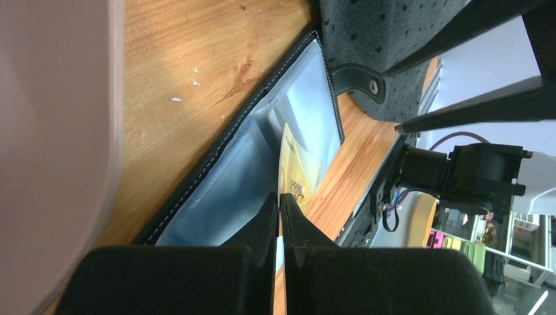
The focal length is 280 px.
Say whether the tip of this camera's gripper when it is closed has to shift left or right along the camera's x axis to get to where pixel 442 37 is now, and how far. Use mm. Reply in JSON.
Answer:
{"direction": "right", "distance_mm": 72}

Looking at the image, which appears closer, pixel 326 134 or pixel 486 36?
pixel 326 134

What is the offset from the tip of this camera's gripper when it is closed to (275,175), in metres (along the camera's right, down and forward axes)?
(-0.004, -0.010, 0.008)

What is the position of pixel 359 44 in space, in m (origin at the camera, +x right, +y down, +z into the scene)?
(0.053, -0.080, 0.196)

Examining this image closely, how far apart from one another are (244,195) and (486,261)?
4307mm

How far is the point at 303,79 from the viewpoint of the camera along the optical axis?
0.16 meters

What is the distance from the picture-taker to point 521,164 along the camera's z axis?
1.091ft

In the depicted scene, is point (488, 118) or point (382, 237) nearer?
point (488, 118)

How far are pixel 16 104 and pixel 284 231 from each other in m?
0.08

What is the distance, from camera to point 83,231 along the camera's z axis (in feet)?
0.17

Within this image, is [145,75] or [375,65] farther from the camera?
[375,65]

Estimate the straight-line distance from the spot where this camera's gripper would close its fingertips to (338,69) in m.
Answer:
0.10

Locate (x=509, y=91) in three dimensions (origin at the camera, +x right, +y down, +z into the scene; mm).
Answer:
(100, -30, 123)

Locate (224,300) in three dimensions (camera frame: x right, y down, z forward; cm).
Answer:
(-0.6, 1.5, 3.1)

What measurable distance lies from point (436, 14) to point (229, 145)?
243 mm

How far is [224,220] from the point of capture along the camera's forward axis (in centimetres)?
13.3

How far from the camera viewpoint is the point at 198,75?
113 millimetres

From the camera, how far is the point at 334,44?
189 mm

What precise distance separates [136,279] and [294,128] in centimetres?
13.8

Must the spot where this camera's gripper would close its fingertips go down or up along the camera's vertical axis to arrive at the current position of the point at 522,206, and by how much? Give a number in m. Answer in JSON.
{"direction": "down", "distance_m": 0.034}

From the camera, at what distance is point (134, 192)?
0.10 m

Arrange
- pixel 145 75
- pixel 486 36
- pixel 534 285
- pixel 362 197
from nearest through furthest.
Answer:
1. pixel 145 75
2. pixel 362 197
3. pixel 486 36
4. pixel 534 285

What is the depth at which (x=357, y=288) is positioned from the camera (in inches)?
1.24

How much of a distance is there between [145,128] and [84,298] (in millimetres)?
79

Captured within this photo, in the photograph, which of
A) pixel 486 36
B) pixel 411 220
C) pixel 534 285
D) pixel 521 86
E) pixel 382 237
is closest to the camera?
pixel 521 86

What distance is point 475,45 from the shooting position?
55.5 centimetres

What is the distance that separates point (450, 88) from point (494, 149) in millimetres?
342
